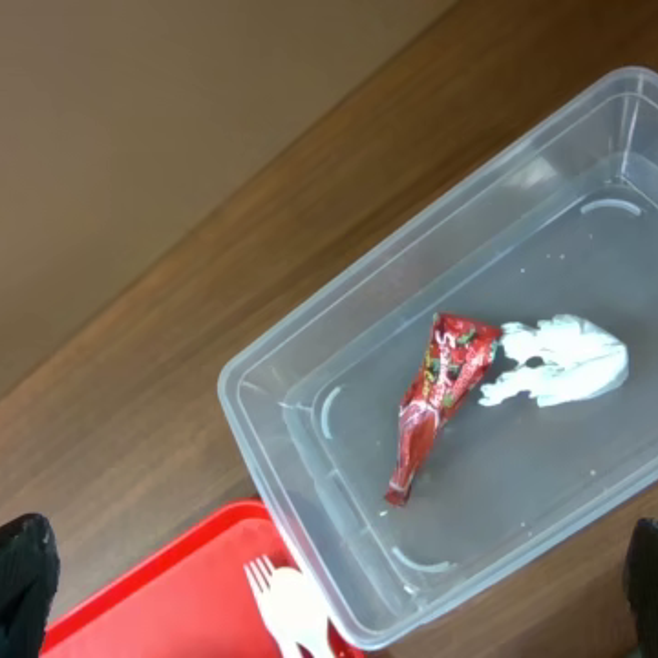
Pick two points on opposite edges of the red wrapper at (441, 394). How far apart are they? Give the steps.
Actual size ≈ 13.3 cm
Edges: (399, 504), (471, 320)
Size in the image = √((471 - 399)² + (504 - 320)²) = 198 px
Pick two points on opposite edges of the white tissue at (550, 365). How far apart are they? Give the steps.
Actual size ≈ 5.1 cm
Edges: (543, 321), (557, 402)
Size in the image = √((557 - 543)² + (402 - 321)²) = 82 px
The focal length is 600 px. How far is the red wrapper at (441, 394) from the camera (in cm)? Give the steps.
Depth = focal length · actual size / size in the image = 600 · 13.3 / 198 = 40.3 cm
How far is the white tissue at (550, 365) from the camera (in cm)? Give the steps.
Depth = focal length · actual size / size in the image = 600 · 5.1 / 82 = 37.3 cm
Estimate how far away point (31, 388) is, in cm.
56.4
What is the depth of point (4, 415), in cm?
56.8
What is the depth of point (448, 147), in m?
0.477
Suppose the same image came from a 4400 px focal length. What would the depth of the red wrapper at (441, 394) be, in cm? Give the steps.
Depth = focal length · actual size / size in the image = 4400 · 13.3 / 198 = 295.6 cm
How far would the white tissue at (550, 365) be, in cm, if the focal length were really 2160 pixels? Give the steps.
Depth = focal length · actual size / size in the image = 2160 · 5.1 / 82 = 134.3 cm
